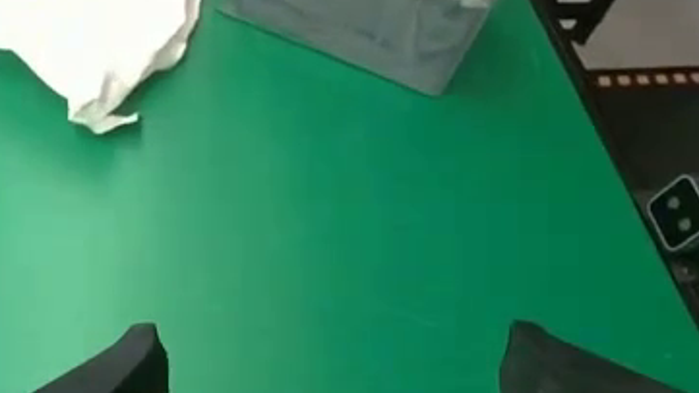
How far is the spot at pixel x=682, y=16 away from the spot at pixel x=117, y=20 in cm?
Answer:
roughly 217.6 centimeters
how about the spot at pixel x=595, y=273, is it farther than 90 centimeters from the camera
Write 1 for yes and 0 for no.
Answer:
0
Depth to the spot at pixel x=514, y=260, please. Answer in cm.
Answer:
About 45.4 centimeters from the camera.
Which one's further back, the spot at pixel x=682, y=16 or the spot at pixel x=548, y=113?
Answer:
It's the spot at pixel x=682, y=16.
